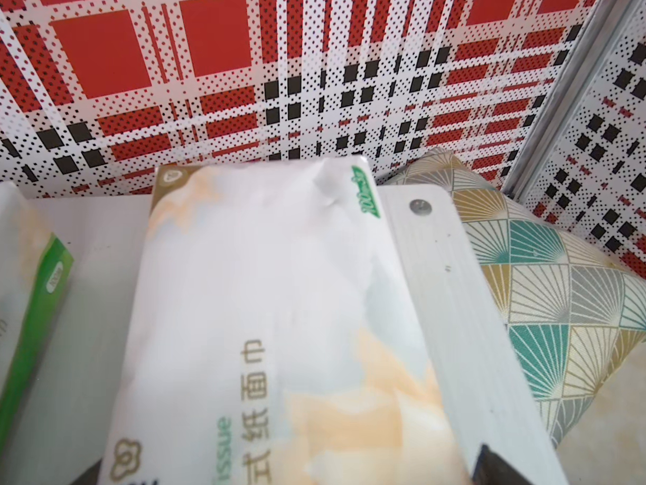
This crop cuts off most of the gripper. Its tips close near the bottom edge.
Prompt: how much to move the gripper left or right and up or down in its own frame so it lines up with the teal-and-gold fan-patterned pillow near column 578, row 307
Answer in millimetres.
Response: Right by 307 millimetres, down by 121 millimetres

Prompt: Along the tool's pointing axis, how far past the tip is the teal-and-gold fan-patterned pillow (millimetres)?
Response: 264 millimetres

